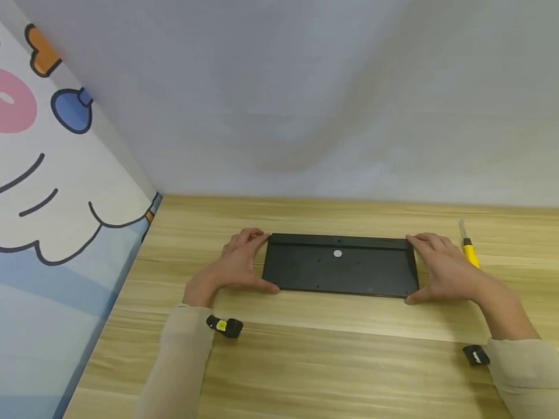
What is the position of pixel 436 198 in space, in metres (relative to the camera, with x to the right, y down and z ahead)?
(0.317, -0.024, 0.587)

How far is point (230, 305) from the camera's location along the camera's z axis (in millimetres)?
536

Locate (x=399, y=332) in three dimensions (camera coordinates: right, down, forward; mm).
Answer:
(197, 223, 477)

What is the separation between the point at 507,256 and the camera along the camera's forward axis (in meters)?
0.54

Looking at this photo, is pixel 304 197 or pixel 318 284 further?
pixel 304 197

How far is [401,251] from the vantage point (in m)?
0.56

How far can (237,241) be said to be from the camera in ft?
1.86

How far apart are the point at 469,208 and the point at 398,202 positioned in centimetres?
13.5

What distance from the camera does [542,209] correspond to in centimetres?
53.6

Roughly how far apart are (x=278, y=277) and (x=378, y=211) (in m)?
0.26

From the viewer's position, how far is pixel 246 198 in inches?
26.23

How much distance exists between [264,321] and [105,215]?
1.196 feet

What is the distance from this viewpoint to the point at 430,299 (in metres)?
0.48

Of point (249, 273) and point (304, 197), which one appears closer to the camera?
point (249, 273)

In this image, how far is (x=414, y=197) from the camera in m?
0.60

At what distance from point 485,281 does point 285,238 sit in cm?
34.8

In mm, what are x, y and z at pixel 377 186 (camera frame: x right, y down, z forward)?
(198, -51, 594)

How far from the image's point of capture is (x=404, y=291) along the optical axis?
1.682 feet

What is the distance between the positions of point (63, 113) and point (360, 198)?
0.55 m

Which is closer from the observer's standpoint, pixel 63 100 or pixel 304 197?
pixel 63 100

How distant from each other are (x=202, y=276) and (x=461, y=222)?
1.652ft
